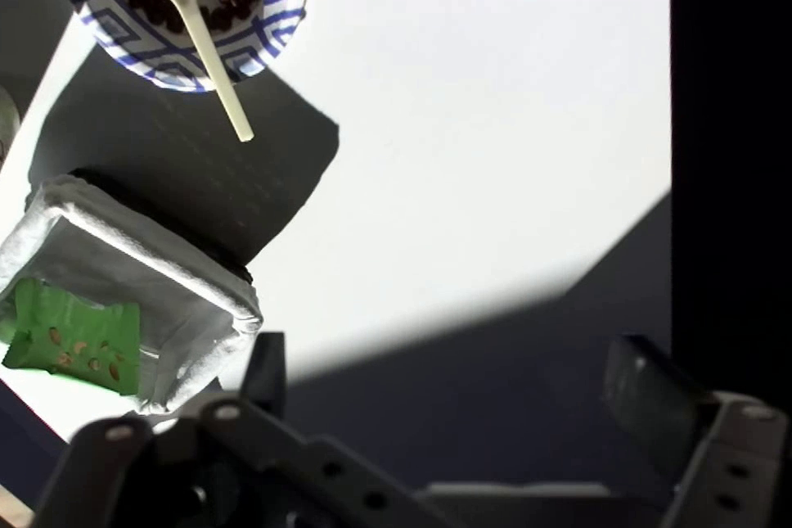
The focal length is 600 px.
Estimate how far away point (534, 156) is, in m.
0.499
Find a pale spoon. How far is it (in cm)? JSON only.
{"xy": [221, 82], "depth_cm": 37.8}
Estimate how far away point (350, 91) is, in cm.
45.0
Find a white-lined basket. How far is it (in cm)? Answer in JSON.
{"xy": [175, 263], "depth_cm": 43.0}
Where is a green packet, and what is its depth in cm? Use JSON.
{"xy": [78, 340], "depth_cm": 47.0}
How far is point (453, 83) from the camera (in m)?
0.456
